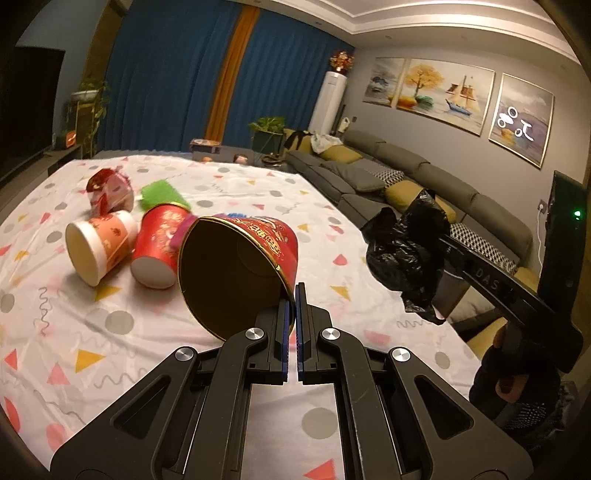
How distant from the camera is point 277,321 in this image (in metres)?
0.088

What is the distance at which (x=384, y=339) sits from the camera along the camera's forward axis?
23.8cm

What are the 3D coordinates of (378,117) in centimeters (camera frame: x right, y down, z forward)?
(113.6, -156.5, 257.6)

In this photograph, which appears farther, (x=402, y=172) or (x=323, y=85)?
(x=323, y=85)

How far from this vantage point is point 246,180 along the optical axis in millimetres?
560

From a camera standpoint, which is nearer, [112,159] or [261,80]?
[112,159]

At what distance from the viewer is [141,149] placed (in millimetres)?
2471

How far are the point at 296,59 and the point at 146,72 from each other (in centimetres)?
217.6

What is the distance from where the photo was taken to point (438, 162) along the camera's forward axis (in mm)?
1865

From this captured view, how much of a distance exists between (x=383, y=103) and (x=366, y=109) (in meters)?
0.346

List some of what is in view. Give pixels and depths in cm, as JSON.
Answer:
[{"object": "red cup", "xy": [240, 266], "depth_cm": 16.7}]

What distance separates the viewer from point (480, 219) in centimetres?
134.8

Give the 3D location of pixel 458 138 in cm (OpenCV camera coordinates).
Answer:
(162.1, -94.8, 161.8)

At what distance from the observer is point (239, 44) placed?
7.282 ft

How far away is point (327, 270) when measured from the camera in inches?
13.00

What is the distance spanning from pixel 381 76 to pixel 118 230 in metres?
3.450

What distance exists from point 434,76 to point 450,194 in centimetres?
147.2

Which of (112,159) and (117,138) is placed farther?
(117,138)
